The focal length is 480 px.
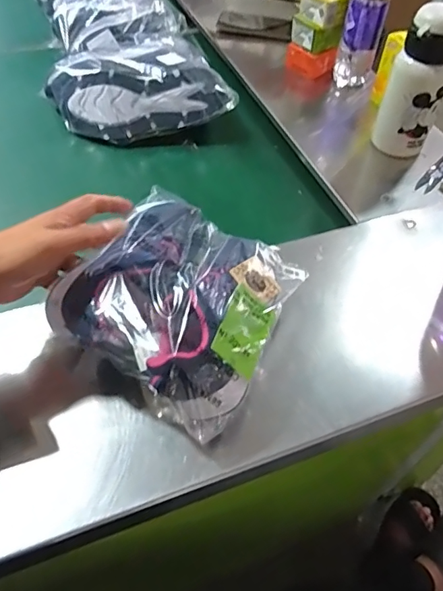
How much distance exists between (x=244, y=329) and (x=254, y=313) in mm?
20

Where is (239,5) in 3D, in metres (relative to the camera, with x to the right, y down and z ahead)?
(0.038, -0.623, 1.039)

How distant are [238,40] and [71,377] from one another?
87.2cm

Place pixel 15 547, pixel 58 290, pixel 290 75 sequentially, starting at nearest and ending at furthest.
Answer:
pixel 15 547 < pixel 58 290 < pixel 290 75

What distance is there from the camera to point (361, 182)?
767 mm

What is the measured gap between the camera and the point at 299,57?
33.86 inches

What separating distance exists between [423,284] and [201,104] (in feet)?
1.412

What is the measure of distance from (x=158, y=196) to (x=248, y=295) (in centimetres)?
17.2

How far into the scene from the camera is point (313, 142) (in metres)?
0.993

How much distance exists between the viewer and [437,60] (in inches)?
24.59

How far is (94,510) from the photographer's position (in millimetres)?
392

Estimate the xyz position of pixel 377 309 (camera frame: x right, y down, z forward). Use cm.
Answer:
(18.1, 1.6, 55.4)

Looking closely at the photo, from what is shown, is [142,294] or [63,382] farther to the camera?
[63,382]

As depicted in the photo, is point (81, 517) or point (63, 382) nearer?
point (81, 517)

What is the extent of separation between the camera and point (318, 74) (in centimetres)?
87.1

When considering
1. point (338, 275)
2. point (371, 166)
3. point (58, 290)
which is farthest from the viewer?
point (371, 166)

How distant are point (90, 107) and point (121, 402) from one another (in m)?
0.505

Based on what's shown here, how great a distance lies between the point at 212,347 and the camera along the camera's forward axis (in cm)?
39.5

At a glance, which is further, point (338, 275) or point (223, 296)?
point (338, 275)

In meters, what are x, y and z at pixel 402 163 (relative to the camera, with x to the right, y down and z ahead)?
(0.275, -0.199, 0.725)

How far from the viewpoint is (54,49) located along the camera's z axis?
37.45 inches

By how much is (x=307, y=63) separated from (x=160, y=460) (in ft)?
2.431

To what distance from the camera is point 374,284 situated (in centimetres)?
56.8
